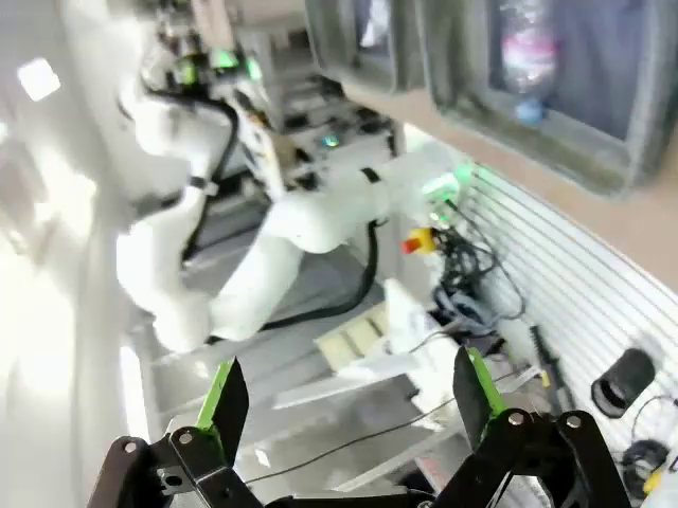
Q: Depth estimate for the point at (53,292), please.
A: It's about 2.23 m away.
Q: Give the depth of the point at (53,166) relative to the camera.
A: Somewhere near 2.88 m.
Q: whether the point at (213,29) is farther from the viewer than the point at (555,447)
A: Yes
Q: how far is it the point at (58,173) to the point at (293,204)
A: My estimate is 3.50 m.
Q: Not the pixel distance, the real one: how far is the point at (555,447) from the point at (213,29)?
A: Roughly 2.44 m.
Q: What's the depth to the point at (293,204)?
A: The depth is 0.74 m.
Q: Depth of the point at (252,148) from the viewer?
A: Estimated at 2.58 m.
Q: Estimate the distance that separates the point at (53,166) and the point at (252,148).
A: Roughly 2.11 m in a straight line.
